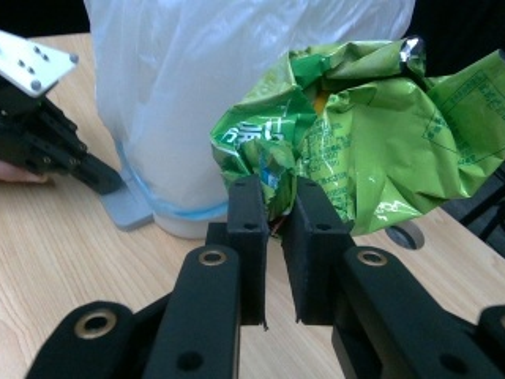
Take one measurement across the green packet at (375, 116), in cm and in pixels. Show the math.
True span ≈ 6.6 cm
Edges: (368, 42), (387, 226)
Span in the image = √((387 - 368)² + (226 - 42)²) = 185 px
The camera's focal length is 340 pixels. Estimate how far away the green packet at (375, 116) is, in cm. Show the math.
Depth = focal length × true span / span in the image = 340 × 6.6 / 185 = 12.1 cm
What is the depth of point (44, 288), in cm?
27.6
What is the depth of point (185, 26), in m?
0.170
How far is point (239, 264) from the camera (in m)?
0.070
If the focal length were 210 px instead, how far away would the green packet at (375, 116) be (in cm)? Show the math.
Depth = focal length × true span / span in the image = 210 × 6.6 / 185 = 7.5 cm
